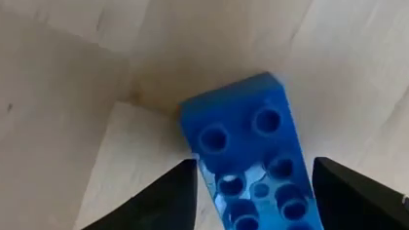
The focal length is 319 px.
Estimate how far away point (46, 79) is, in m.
0.106
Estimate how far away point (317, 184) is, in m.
0.104
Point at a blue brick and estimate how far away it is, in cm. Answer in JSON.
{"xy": [254, 183], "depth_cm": 10.5}
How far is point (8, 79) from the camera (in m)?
0.105
